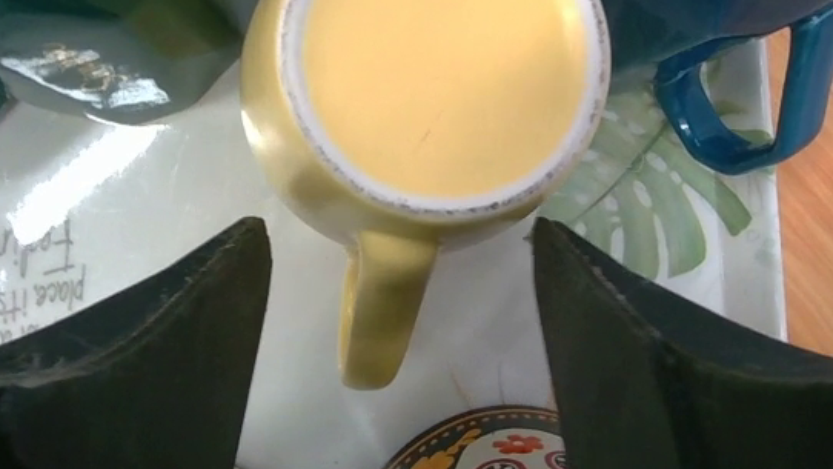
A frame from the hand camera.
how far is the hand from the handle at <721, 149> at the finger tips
12.0 centimeters
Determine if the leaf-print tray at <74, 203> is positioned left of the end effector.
yes
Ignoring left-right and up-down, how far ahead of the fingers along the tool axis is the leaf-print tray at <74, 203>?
3.3 centimeters
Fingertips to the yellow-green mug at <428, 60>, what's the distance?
5.5 centimeters
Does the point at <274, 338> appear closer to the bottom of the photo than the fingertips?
yes
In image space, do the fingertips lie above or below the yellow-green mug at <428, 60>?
below
